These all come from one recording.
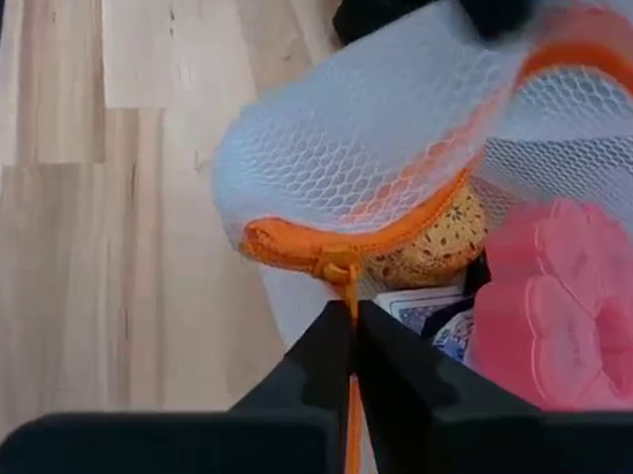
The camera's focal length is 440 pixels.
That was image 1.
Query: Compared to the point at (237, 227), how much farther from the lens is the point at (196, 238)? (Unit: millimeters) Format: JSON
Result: {"result_mm": 109}
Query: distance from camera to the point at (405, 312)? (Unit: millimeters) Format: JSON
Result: {"result_mm": 203}
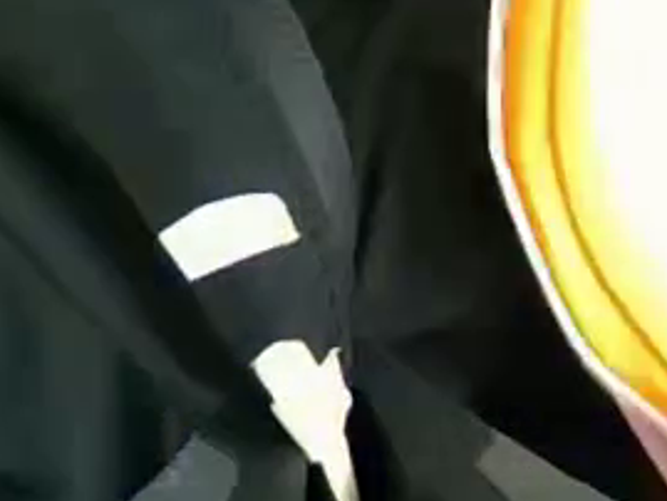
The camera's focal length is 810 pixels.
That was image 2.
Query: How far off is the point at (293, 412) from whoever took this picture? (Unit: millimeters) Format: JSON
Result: {"result_mm": 81}
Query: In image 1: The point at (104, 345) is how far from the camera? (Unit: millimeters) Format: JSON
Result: {"result_mm": 180}
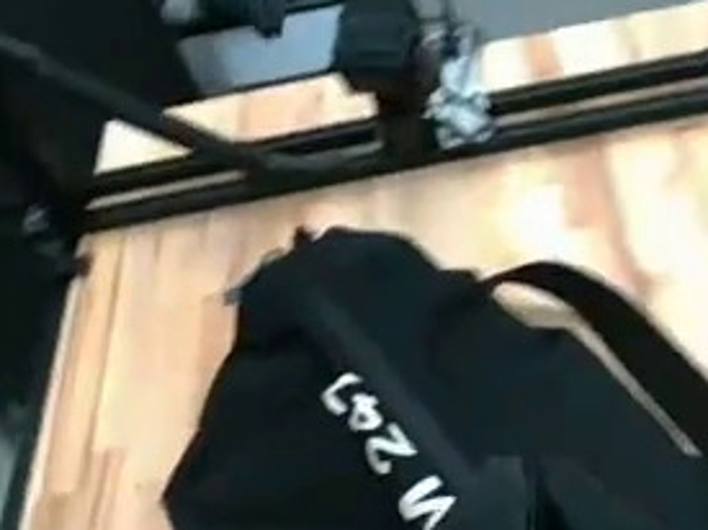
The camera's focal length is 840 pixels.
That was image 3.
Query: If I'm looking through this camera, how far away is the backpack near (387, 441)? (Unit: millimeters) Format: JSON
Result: {"result_mm": 492}
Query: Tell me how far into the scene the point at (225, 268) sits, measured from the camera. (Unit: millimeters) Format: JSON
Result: {"result_mm": 853}
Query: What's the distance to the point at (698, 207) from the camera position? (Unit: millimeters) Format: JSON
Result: {"result_mm": 756}
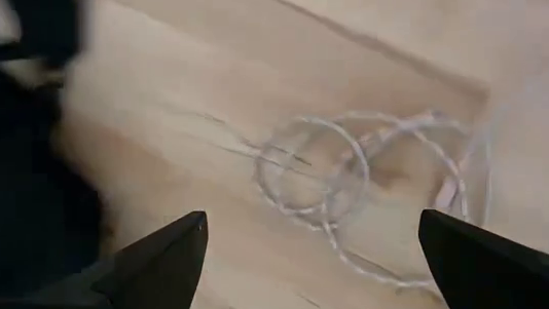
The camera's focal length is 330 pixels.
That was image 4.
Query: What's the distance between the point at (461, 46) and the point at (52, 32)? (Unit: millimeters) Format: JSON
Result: {"result_mm": 275}
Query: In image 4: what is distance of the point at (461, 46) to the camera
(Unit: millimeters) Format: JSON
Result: {"result_mm": 191}
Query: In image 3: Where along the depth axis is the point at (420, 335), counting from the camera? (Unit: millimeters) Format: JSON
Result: {"result_mm": 558}
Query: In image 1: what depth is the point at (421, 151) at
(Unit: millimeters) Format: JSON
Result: {"result_mm": 110}
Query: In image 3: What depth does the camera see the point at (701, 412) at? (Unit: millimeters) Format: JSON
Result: {"result_mm": 605}
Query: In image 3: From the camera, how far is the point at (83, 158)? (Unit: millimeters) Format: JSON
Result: {"result_mm": 950}
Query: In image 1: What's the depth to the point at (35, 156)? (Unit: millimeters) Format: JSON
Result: {"result_mm": 213}
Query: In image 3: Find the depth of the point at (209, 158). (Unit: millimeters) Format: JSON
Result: {"result_mm": 883}
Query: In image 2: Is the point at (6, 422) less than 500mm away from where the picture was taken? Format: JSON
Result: {"result": true}
